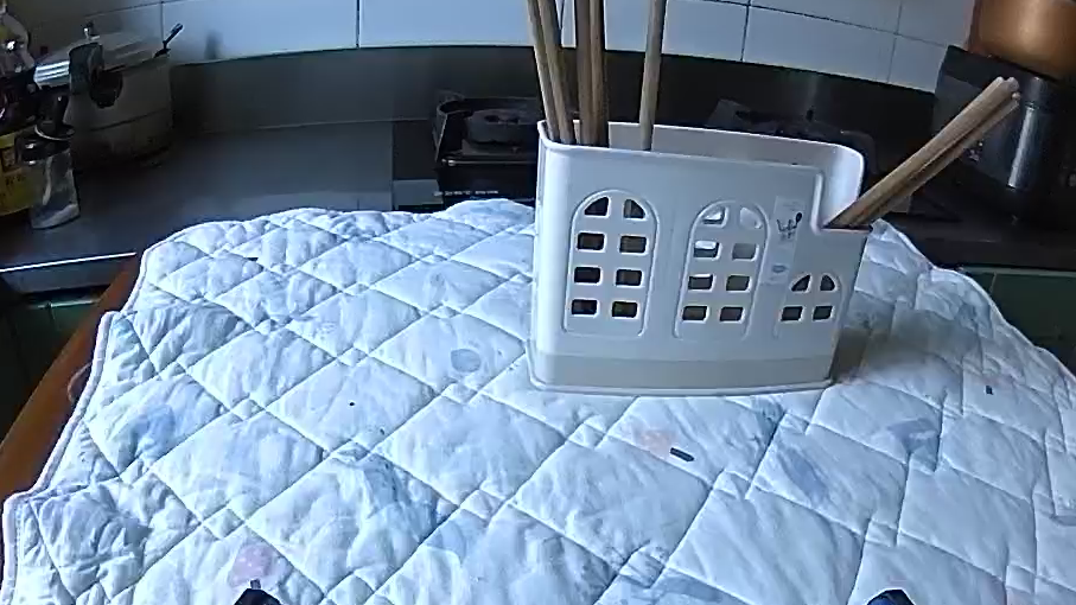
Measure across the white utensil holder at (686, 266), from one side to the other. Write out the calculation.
Real size ~ 15.6 cm
Edges: (691, 392), (706, 129)
Size in the image = sqrt((706 - 691)**2 + (392 - 129)**2) = 263 px
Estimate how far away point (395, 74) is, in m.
1.044
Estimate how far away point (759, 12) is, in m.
1.130
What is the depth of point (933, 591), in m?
0.299
